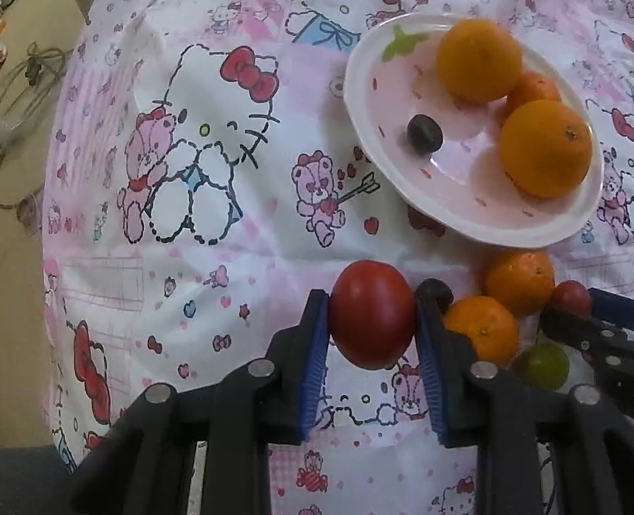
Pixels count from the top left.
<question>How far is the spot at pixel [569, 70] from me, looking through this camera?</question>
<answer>Approximately 22.1 centimeters</answer>
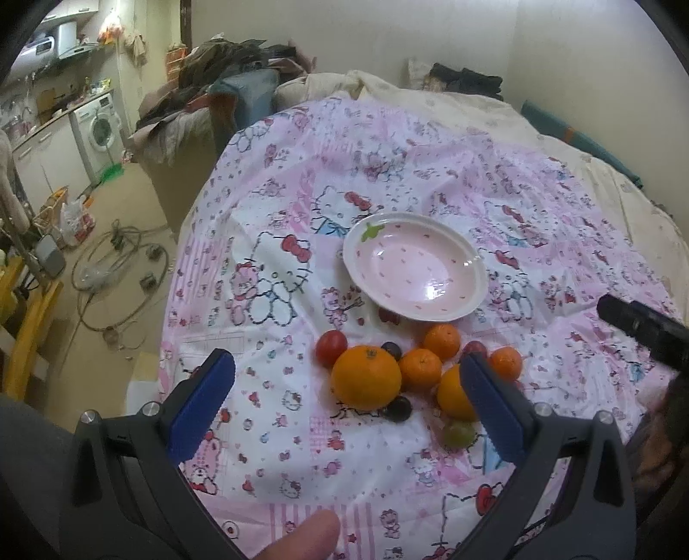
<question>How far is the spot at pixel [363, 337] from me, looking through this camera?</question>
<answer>Approximately 28.1 centimeters</answer>
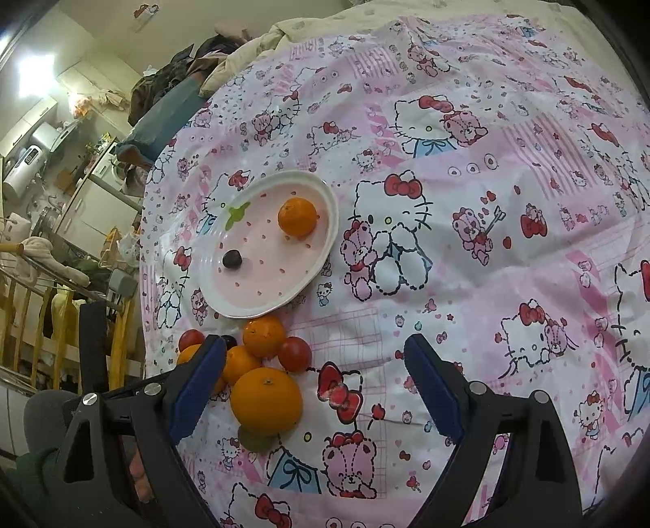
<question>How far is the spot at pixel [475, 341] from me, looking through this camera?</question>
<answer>Approximately 15.5 centimeters</answer>
